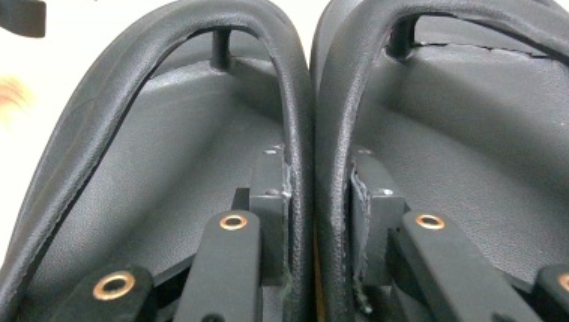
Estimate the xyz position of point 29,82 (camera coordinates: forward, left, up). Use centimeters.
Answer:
(27.1, 21.5, 6.7)

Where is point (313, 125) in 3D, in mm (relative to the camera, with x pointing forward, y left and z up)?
(103, -9, 11)

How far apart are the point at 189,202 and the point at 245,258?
86 mm

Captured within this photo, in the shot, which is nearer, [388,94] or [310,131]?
[310,131]

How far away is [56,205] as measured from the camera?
0.315 feet

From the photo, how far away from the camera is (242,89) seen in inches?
6.62

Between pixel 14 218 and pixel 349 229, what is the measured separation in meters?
0.224

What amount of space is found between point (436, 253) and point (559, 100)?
0.143 metres

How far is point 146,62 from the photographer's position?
4.03 inches

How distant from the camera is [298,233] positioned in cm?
8.4

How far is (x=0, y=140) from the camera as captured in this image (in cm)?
24.4

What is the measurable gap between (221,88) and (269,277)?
0.116 meters

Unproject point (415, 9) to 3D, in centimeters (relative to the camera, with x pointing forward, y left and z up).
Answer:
(10.4, -4.2, 4.9)

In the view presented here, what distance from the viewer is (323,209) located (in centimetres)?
8.7

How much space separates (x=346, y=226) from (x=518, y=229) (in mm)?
70

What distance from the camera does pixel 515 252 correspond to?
105 millimetres

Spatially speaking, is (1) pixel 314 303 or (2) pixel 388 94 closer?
(1) pixel 314 303

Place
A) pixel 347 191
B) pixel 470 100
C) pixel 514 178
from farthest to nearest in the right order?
pixel 470 100 > pixel 514 178 > pixel 347 191

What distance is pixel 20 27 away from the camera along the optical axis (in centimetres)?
16.2

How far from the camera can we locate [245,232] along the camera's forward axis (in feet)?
0.227

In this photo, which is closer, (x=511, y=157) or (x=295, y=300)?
(x=295, y=300)

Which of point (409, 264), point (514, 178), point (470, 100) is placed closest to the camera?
point (409, 264)

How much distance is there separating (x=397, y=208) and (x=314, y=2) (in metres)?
0.206
